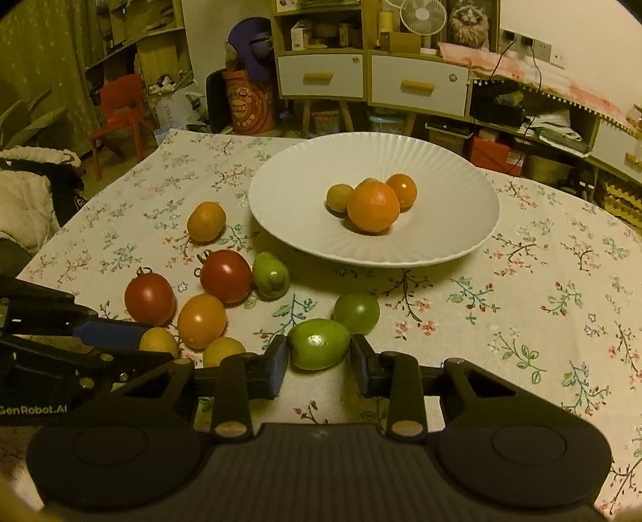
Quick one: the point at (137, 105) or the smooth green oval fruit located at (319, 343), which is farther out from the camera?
The point at (137, 105).

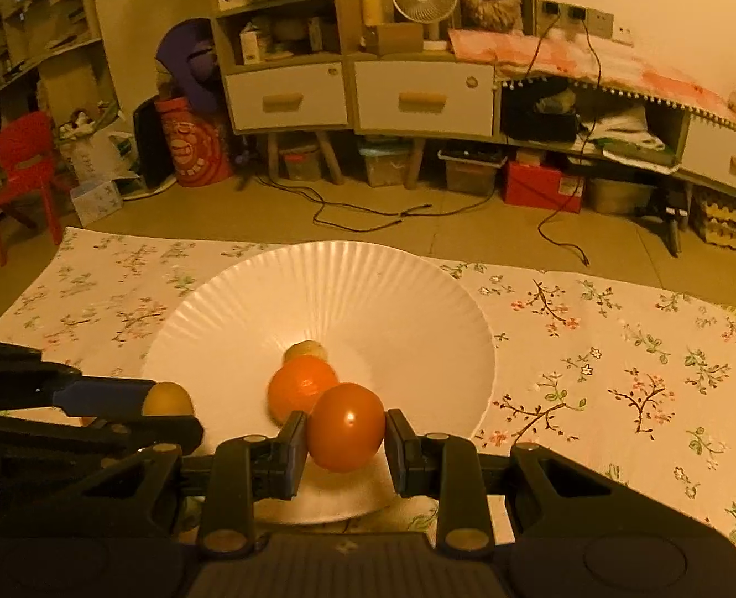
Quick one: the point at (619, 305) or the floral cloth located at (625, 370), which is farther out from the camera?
The point at (619, 305).

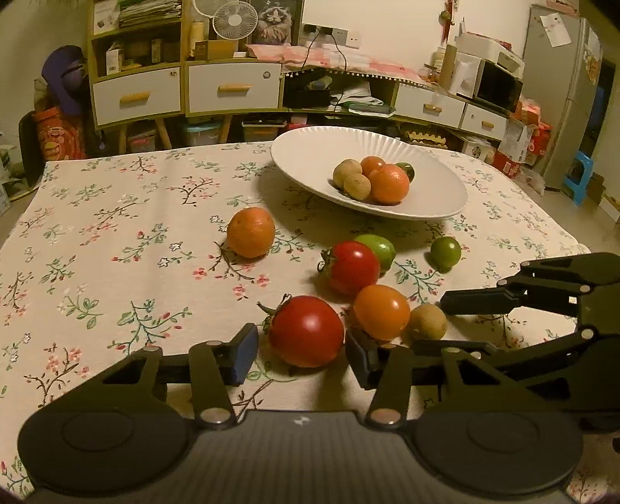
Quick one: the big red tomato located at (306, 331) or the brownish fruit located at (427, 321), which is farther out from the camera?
The brownish fruit.

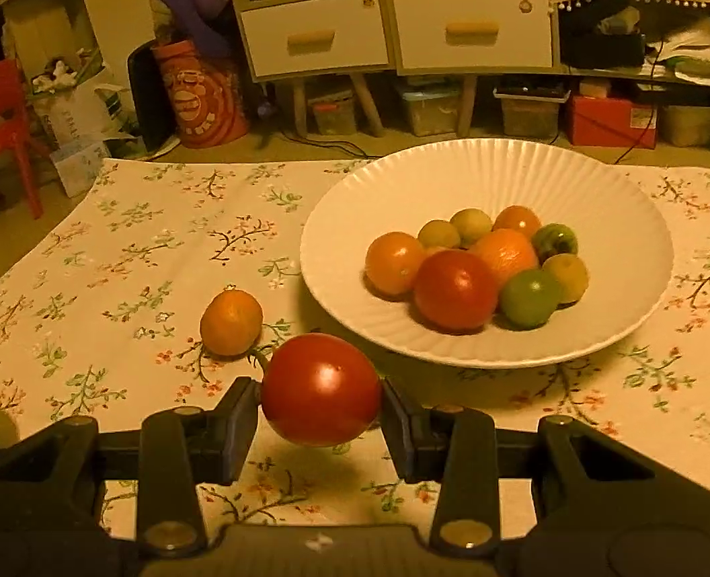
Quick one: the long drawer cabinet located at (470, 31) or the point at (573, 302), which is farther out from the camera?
The long drawer cabinet located at (470, 31).

